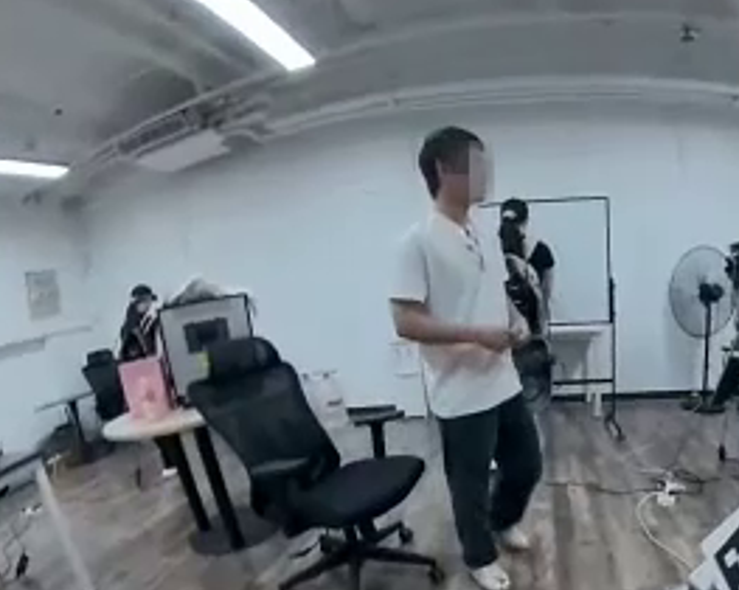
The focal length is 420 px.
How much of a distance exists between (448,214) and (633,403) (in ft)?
9.980

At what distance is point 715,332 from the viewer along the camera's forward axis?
9.565ft

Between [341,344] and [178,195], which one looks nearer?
[341,344]

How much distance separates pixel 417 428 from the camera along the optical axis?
3.514m

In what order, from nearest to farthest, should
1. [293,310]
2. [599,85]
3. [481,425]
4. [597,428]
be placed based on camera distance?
[481,425] → [597,428] → [599,85] → [293,310]

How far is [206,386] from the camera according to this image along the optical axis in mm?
1695

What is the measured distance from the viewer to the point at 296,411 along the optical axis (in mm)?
1826

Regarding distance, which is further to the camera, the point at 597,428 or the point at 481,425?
the point at 597,428

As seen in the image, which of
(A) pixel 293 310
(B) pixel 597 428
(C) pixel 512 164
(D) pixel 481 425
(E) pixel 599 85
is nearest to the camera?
(D) pixel 481 425

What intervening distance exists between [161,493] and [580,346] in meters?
3.578

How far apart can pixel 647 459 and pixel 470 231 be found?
6.160ft

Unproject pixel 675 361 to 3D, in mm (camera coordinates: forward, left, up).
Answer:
(3175, -2724, -428)

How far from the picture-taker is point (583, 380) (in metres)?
2.848

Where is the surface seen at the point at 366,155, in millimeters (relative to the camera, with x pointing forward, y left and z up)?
(4214, 53, 1295)

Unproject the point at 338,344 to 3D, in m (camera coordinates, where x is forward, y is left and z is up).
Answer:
(4.199, 0.302, -0.460)

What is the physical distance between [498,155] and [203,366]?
303.0cm

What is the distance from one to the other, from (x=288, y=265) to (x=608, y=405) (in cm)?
330.8

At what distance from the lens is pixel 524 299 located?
7.590 ft

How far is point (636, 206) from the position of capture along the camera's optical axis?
338.1 cm

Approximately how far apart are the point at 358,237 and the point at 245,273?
1.233 metres

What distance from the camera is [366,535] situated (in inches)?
56.91

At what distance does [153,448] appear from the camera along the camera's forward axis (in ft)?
14.143

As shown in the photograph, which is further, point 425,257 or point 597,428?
point 597,428
